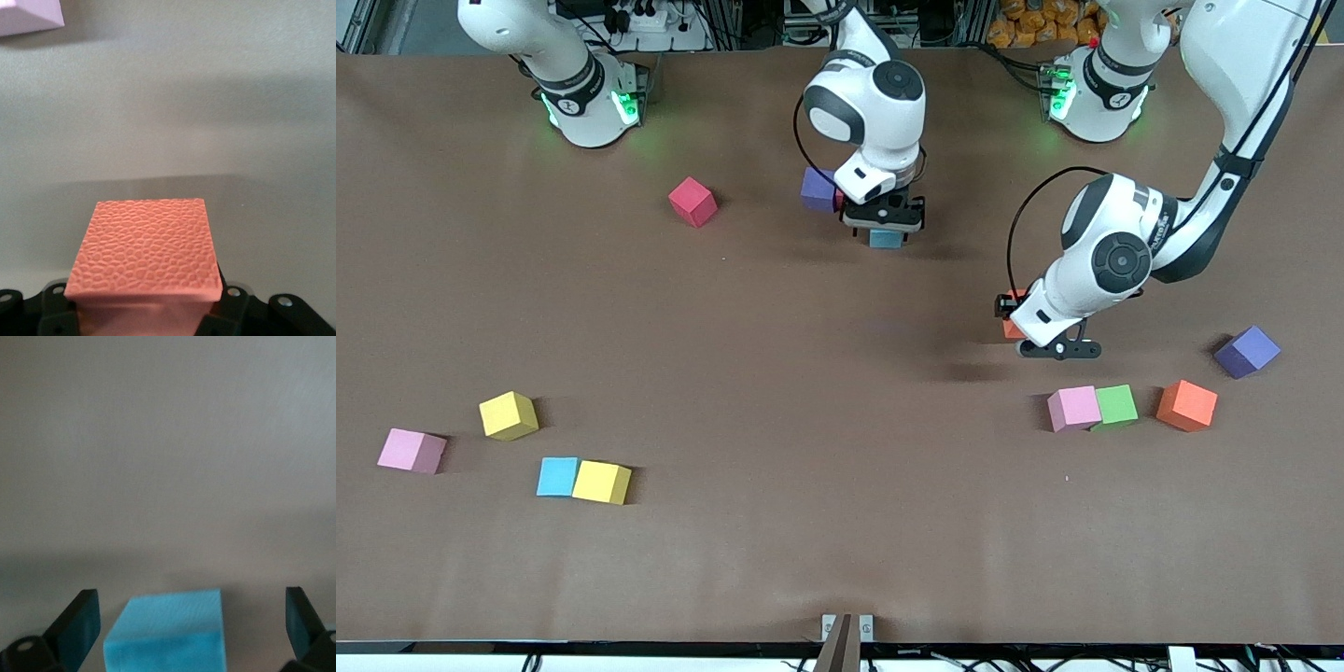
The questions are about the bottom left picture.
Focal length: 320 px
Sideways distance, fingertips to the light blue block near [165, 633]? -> left: 0.5 in
